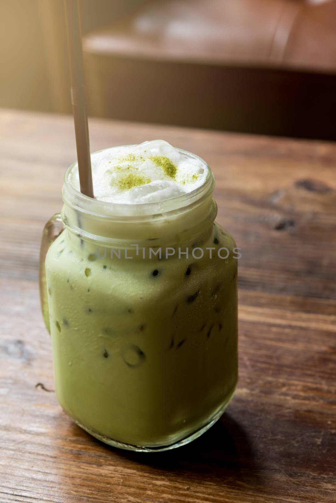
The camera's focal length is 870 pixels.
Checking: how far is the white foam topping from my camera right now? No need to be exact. 38 centimetres
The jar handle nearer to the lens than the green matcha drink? no
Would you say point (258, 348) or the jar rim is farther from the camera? point (258, 348)
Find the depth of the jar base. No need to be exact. 41 centimetres
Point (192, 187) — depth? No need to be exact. 38 centimetres
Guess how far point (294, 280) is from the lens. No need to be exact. 54 centimetres
